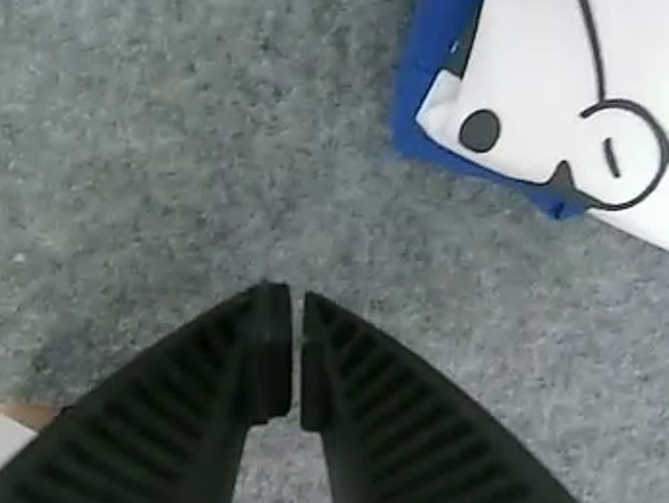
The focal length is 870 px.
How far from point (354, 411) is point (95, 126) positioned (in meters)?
0.150

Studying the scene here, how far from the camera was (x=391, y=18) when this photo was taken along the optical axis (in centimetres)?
23.2

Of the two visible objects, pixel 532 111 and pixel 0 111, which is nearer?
pixel 532 111

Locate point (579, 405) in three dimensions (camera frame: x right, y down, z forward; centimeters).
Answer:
(7.7, 4.8, 28.0)

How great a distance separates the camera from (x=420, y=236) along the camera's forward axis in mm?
254

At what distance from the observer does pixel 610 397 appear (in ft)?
0.921

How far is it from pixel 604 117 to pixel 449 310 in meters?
0.080

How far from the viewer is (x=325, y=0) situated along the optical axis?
0.229 meters

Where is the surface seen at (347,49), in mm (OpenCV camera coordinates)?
(3, -55, 234)

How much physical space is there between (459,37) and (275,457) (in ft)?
0.454

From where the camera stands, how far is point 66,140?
0.765 feet

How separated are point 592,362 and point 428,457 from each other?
0.190 metres

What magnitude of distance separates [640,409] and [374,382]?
0.197 meters

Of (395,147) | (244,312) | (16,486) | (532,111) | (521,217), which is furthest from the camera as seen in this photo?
(521,217)

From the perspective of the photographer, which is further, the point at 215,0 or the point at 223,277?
the point at 223,277

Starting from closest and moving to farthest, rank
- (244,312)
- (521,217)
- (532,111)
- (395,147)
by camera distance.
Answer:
(244,312)
(532,111)
(395,147)
(521,217)

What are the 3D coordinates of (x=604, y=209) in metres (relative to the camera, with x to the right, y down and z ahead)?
(0.067, -0.010, 0.215)

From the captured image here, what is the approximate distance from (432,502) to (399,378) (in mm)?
23

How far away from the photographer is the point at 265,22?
0.229 m

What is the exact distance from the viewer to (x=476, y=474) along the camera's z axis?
0.096 m

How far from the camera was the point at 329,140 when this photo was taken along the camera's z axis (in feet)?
0.793

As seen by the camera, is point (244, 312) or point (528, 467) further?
point (244, 312)

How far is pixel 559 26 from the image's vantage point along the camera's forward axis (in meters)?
0.205
